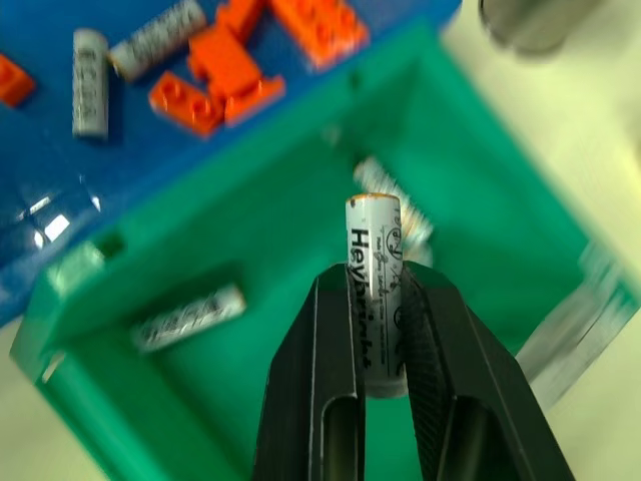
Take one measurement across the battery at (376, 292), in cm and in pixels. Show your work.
True size ≈ 4.6 cm
Edge pixels: (372, 193), (381, 397)
Size in the image = √((381 − 372)² + (397 − 193)²) = 204 px
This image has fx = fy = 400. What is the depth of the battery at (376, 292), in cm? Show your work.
Depth = focal length × true size / size in the image = 400 × 4.6 / 204 = 9.0 cm
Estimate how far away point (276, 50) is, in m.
0.197
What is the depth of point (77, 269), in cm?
10.1
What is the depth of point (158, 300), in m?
0.160
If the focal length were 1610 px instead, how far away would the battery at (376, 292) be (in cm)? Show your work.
Depth = focal length × true size / size in the image = 1610 × 4.6 / 204 = 36.3 cm
